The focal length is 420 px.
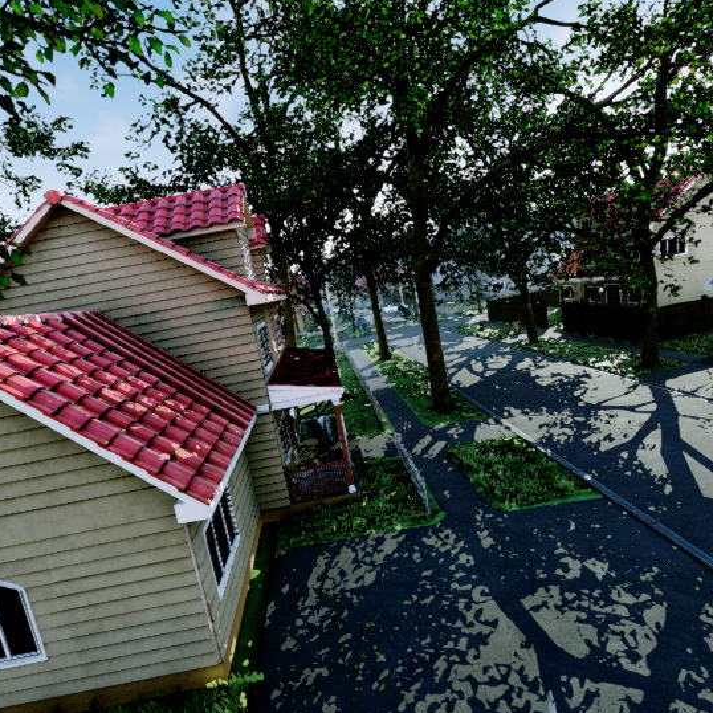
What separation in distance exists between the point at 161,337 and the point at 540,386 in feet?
56.8

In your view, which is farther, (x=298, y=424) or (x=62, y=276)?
(x=298, y=424)

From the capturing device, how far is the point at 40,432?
6.12m

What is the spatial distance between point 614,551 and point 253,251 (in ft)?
46.3

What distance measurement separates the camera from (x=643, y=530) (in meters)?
9.62

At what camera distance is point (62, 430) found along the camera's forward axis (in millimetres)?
5850

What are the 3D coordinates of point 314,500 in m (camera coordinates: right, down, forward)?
(-1.23, 4.09, 12.00)

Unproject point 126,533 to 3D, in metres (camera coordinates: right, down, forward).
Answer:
(-3.63, 2.78, 6.45)

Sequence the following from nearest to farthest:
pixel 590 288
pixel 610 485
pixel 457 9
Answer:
pixel 610 485 → pixel 457 9 → pixel 590 288

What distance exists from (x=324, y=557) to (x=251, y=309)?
645 centimetres

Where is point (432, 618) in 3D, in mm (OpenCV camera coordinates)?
(1355, 4763, 7804)

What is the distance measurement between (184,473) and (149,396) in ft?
8.25

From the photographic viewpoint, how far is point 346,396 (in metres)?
23.8

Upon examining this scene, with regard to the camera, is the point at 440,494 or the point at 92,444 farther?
the point at 440,494

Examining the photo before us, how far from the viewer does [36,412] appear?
18.9ft

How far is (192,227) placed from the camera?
10.8m

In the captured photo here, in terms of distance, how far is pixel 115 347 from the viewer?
9094 millimetres

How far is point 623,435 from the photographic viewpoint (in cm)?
1436

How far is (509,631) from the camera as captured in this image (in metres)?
7.38

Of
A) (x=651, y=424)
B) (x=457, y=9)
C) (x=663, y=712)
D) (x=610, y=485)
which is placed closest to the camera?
(x=663, y=712)

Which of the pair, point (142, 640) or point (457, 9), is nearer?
point (142, 640)

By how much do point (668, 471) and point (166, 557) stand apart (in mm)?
12483

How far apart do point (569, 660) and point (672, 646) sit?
1577 millimetres
